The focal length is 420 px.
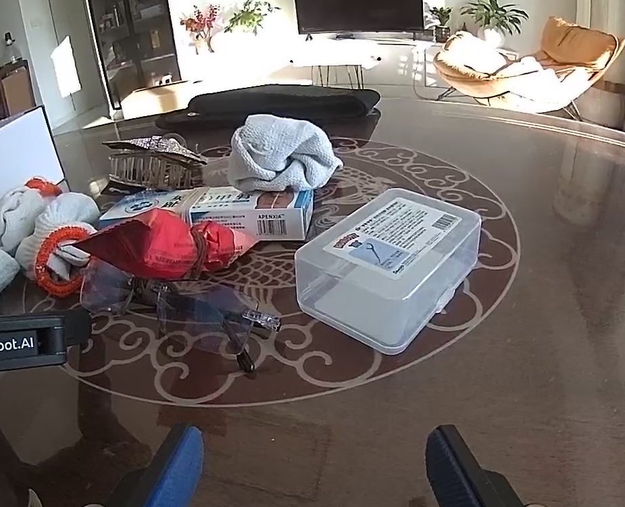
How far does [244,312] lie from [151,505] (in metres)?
0.124

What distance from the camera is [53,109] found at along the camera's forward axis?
3752 millimetres

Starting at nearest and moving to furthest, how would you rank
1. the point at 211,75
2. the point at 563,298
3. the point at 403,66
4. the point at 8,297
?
the point at 563,298 → the point at 8,297 → the point at 403,66 → the point at 211,75

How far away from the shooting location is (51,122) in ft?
12.282

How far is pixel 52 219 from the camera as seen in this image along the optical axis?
0.250 meters

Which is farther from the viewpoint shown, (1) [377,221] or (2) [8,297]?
(2) [8,297]

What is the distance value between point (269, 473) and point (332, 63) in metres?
2.870

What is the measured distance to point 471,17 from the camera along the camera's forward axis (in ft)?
7.708

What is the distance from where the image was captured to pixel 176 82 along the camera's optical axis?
9.824ft

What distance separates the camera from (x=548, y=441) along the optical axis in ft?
0.426

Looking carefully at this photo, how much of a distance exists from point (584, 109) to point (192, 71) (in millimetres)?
2783

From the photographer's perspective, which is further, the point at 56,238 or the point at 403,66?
the point at 403,66

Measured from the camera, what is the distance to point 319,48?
264.8 cm

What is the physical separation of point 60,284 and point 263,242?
135mm

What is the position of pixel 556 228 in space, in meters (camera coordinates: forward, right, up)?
(0.257, 0.170, 0.024)

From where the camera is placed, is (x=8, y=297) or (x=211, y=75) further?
(x=211, y=75)

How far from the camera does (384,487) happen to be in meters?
0.124

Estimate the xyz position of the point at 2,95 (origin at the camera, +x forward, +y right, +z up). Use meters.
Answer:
(3.067, -3.008, 1.730)

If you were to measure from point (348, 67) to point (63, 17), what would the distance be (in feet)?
11.285

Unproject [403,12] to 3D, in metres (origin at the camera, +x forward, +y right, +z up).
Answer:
(2.474, 0.608, 1.685)

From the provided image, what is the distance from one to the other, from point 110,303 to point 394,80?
275.1cm

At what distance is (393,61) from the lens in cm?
254.7

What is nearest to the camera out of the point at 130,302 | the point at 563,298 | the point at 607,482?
the point at 607,482
